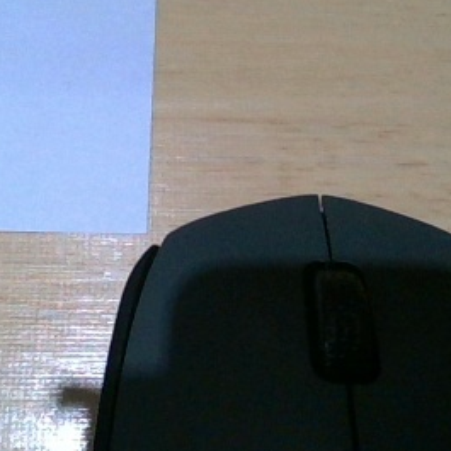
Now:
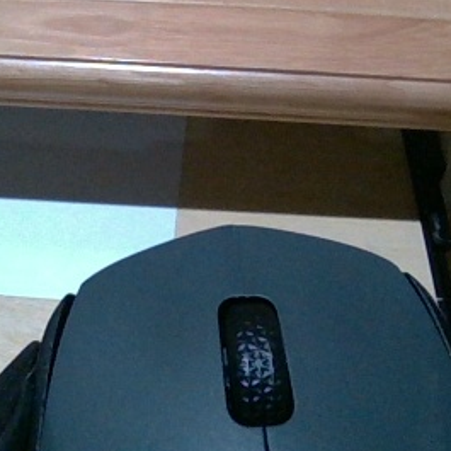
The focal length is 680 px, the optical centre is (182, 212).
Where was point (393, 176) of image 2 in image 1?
out of view
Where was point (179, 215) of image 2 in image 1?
out of view
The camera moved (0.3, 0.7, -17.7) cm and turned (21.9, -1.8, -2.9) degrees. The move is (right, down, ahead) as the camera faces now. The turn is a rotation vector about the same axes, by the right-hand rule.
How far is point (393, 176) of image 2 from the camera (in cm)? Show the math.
Same point in image 1: out of view, so can't triangulate
Depth by eye ~ 33.0 cm
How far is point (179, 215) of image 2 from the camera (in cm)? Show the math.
Same point in image 1: out of view, so can't triangulate
Depth by eye ~ 31.4 cm
